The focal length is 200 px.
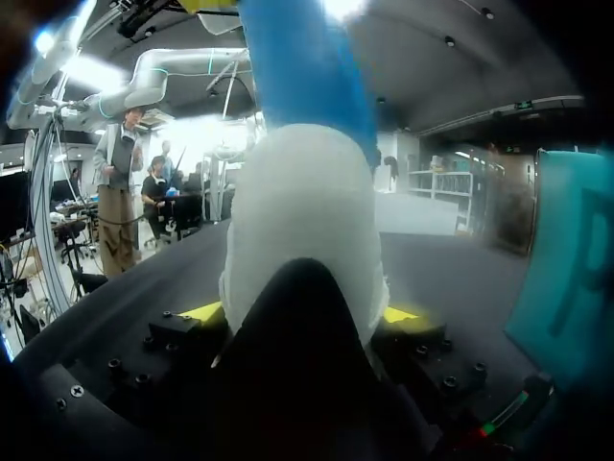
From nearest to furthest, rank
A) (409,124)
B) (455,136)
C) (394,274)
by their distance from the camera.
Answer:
(394,274) → (455,136) → (409,124)

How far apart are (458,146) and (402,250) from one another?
5.552 meters

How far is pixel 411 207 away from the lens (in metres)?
0.455

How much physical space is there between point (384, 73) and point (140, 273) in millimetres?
4543

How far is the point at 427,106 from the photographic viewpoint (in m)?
3.267

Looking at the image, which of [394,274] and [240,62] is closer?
[394,274]

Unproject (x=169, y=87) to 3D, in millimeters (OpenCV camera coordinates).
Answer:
(-2922, -3242, 2929)

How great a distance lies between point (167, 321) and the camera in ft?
0.205

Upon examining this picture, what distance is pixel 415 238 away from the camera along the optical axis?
0.413 metres

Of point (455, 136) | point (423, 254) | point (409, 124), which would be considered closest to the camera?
point (423, 254)

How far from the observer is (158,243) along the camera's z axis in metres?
2.414

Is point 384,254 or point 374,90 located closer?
point 384,254

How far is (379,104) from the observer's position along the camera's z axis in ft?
14.219

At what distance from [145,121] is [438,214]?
572.3cm

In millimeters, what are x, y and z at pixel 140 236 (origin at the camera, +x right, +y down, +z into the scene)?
(-2682, 61, 2636)

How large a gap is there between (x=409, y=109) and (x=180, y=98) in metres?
5.718

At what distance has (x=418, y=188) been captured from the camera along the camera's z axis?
447.2cm

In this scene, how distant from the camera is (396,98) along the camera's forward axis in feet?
12.108

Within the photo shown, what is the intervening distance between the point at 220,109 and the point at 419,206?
16.277 feet

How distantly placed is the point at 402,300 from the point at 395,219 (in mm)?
338

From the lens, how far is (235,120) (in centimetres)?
385.7

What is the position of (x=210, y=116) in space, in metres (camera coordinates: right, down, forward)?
(-2.126, -2.762, 3.902)
